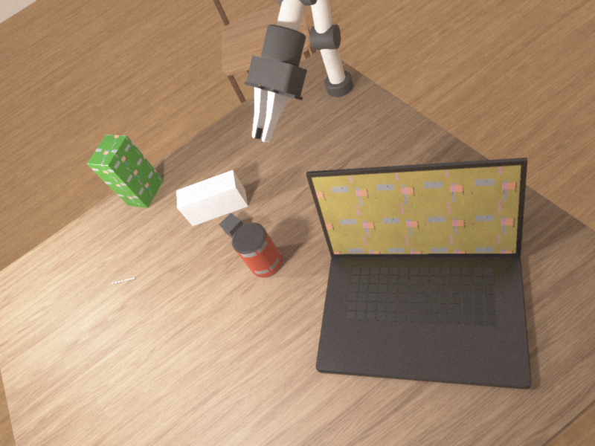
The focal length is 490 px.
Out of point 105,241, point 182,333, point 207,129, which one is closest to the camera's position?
point 182,333

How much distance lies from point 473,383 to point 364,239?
1.045 feet

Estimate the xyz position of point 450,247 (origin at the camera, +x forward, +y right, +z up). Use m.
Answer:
(0.916, 0.286, -0.045)

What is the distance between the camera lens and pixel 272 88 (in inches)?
34.63

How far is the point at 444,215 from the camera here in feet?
2.837

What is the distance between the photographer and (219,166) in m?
1.280

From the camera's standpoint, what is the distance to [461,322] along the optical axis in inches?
33.81

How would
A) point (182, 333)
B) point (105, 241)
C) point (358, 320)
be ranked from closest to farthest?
point (358, 320)
point (182, 333)
point (105, 241)

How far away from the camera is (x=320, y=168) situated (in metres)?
1.172

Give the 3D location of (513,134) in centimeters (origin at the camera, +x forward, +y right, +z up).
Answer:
(218.3, 96.5, 39.7)

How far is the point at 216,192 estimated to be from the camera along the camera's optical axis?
112.2 cm

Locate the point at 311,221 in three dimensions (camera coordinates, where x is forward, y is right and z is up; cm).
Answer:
(109.4, 3.1, 0.4)

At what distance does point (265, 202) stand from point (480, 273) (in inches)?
20.07

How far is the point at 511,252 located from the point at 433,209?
17.2 centimetres

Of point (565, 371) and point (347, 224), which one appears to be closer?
point (565, 371)

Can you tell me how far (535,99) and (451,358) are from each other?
6.020 ft

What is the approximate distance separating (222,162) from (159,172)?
187 millimetres

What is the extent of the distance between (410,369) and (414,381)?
0.022 m

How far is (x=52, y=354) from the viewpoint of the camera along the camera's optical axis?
3.616 feet

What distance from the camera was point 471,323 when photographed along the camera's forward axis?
0.852 m

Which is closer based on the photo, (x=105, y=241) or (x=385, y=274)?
(x=385, y=274)

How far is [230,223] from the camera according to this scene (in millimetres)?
1109

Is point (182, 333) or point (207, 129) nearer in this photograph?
point (182, 333)
